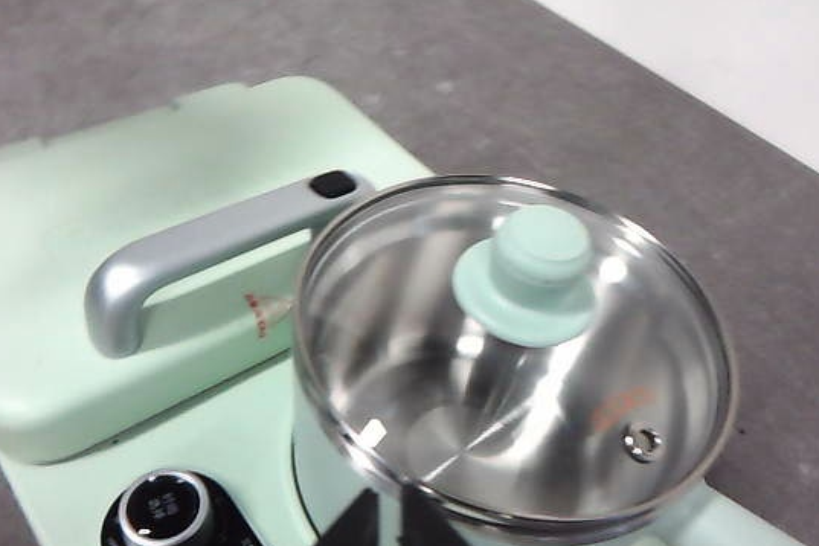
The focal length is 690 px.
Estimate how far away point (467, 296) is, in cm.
22.5
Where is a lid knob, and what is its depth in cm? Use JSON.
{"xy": [522, 285], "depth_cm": 21.4}
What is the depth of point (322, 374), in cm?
23.7
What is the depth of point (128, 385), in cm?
28.4
